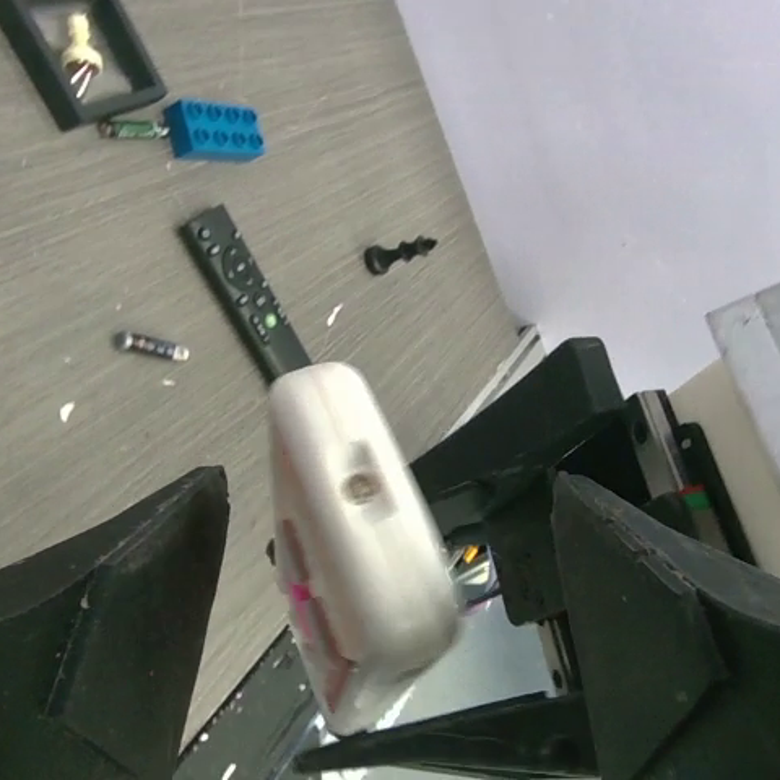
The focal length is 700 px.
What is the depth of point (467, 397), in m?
0.692
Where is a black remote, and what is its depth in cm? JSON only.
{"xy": [210, 234], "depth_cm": 43.6}
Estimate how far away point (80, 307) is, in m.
0.374
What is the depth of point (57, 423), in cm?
35.5
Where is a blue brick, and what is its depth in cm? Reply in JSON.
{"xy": [215, 129], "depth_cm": 44.6}
